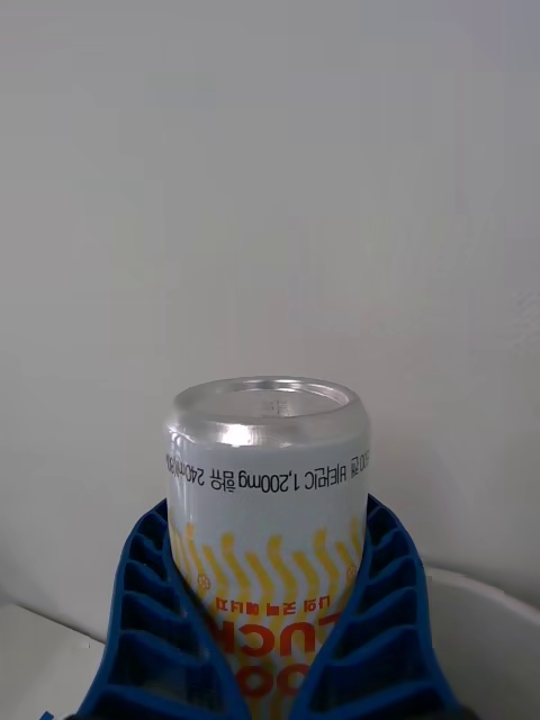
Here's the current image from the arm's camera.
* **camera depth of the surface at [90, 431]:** 12 in.
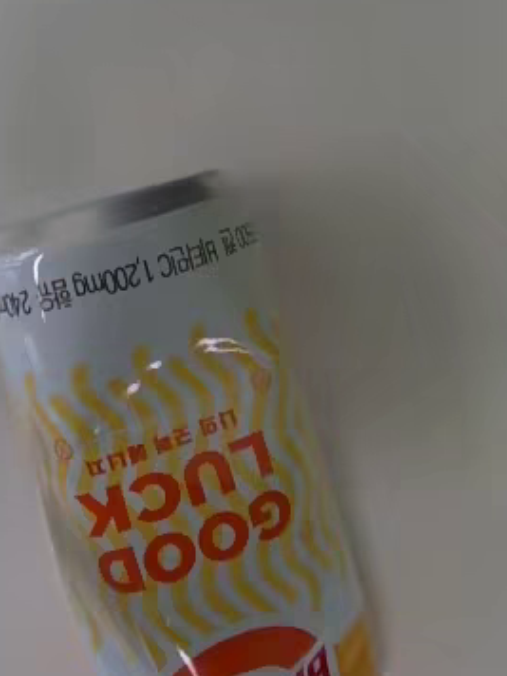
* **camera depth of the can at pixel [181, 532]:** 5 in.
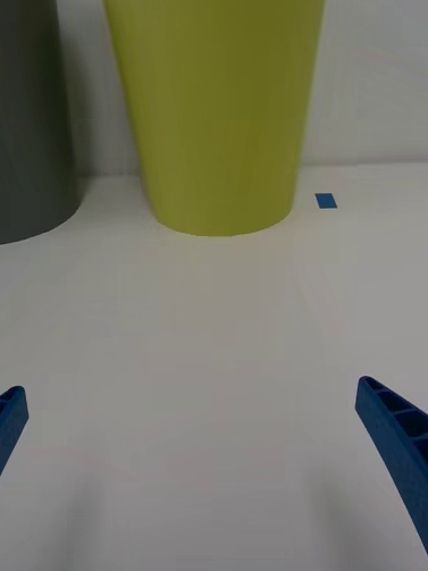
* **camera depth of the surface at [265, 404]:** 11 in.
